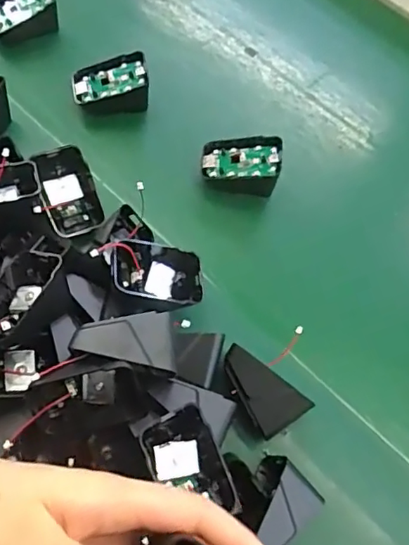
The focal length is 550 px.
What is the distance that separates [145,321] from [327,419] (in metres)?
0.167

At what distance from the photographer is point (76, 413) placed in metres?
0.347

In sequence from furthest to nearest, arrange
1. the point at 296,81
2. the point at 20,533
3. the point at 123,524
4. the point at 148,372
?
the point at 296,81 → the point at 148,372 → the point at 123,524 → the point at 20,533

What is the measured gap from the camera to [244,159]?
480 millimetres

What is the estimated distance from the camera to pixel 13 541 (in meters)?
0.206

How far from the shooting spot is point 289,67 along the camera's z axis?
22.52 inches

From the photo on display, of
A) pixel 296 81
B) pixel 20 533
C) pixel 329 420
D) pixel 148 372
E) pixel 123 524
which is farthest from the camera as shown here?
pixel 296 81

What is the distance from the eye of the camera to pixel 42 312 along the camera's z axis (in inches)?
13.62

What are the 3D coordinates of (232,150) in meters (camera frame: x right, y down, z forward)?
(0.024, -0.107, 0.487)

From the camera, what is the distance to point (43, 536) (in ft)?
0.679

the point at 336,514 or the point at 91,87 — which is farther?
the point at 91,87

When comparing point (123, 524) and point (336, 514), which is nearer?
point (123, 524)

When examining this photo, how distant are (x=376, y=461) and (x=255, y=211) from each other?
23.3cm

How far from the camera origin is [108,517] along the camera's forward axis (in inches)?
8.91

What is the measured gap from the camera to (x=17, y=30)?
1.771 ft

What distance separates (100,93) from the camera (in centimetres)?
49.9

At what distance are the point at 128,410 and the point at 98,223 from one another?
0.542 ft

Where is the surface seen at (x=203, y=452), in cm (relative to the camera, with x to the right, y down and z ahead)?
(-0.1, 10.9, 32.7)

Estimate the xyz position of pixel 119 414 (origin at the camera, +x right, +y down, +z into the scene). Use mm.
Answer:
(-55, 92, 347)

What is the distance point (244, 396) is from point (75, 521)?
0.169 metres

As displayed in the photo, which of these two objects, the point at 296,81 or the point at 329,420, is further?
the point at 296,81

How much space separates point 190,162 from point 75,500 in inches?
13.52

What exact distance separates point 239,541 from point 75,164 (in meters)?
0.317
